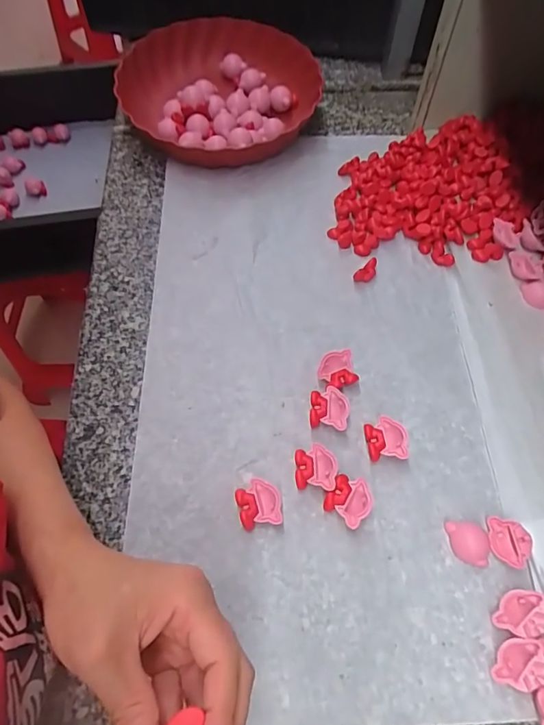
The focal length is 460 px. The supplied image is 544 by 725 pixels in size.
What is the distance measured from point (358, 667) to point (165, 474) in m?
0.20

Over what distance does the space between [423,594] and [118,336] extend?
13.32 inches

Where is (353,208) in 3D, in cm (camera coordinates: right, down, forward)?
(8.9, -16.9, 50.6)

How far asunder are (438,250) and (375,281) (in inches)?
3.05

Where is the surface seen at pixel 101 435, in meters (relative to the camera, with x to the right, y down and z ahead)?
(-0.145, 0.062, 0.392)

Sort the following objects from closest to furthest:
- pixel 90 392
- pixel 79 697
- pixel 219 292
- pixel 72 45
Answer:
pixel 79 697 < pixel 90 392 < pixel 219 292 < pixel 72 45

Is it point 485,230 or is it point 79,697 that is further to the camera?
point 485,230

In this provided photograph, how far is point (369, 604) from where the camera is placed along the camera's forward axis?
335 millimetres

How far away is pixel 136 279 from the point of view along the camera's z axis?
472 millimetres

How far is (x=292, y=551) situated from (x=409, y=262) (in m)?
0.32

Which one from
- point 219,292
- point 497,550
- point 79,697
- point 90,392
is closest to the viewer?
point 79,697

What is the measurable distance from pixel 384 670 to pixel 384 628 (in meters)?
0.03

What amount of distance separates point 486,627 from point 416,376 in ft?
0.66

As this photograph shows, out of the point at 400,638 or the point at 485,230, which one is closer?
the point at 400,638

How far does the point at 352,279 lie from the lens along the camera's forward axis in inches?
18.70

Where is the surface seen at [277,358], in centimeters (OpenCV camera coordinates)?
(0.5, -0.4, 42.9)

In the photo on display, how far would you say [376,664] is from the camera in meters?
0.32

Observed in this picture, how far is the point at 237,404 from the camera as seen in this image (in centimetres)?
40.8

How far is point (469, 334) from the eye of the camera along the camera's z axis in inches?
17.60

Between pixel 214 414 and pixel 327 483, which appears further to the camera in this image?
pixel 214 414

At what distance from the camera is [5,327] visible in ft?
3.07

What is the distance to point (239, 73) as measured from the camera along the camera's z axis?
619mm

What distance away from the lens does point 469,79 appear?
1.743ft
